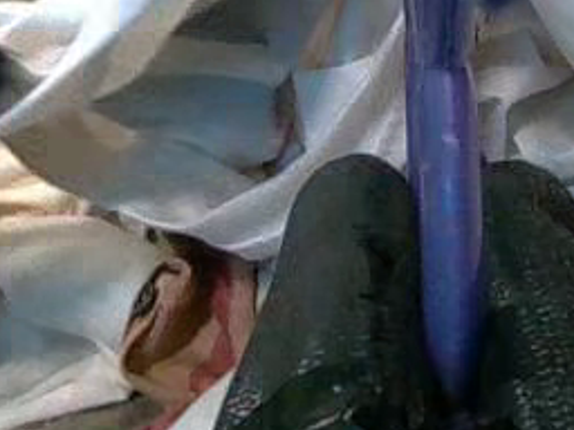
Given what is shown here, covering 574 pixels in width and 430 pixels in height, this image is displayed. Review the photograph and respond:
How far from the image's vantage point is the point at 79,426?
0.31 m

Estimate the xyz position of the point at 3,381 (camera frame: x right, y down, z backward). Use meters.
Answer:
(-0.097, 0.057, -0.329)

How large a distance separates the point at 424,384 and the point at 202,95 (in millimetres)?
204

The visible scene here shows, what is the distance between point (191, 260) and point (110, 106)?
0.234 feet

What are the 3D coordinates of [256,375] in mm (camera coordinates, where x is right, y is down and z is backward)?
(-2, 11, -67)

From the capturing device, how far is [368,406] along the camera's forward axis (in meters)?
0.06

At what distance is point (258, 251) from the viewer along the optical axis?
266 millimetres

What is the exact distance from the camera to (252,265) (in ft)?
1.00

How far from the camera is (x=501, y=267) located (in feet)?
0.24

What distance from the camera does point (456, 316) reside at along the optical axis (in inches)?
2.73

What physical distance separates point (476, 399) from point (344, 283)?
13mm

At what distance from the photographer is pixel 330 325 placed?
6.6 centimetres

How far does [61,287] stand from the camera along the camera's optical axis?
31.9cm

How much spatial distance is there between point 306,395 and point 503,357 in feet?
0.05

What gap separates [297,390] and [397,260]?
0.01 meters

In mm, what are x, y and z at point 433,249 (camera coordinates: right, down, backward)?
(12, 3, -73)

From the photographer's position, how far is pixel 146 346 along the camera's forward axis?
30.5 centimetres
